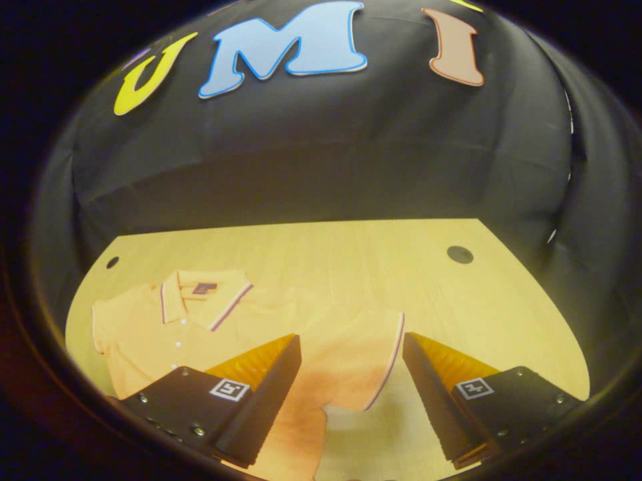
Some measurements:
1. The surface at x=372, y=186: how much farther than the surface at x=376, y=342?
The surface at x=372, y=186 is 0.215 metres farther back.
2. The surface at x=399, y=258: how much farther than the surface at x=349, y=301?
The surface at x=399, y=258 is 0.069 metres farther back.
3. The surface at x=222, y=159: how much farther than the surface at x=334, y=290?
The surface at x=222, y=159 is 0.099 metres farther back.
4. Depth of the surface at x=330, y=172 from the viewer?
Around 0.422 metres.
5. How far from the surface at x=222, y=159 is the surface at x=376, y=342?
Around 0.476 metres, point to point.
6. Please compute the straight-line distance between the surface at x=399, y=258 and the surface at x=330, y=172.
That's roughly 0.240 metres.
